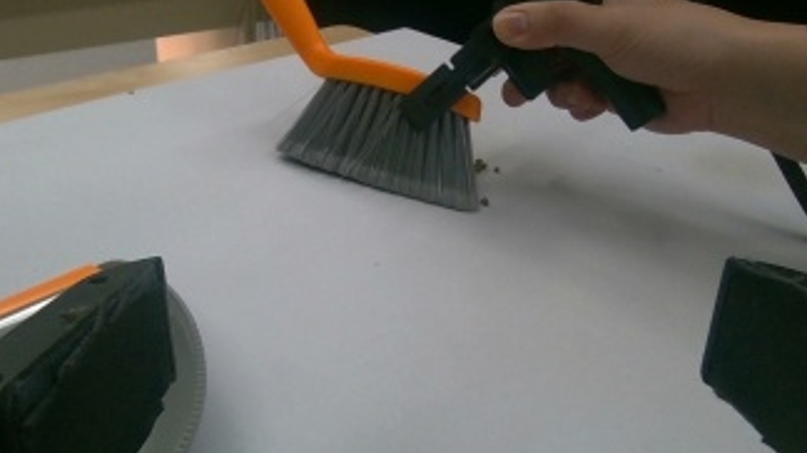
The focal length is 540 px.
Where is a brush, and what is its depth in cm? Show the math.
Position in the image: (349, 138)
Opposite edges: (309, 165), (380, 60)
Size in pixels = sqrt((380 - 309)^2 + (165 - 60)^2) = 127 px
Actual size: about 8.3 cm
Distance = focal length * actual size / size in pixels = 540 * 8.3 / 127 = 35.3 cm
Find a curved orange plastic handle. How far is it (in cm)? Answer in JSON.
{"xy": [367, 73], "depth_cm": 35.0}
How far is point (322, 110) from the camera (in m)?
0.366
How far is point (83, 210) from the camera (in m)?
0.303
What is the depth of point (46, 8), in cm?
134.3
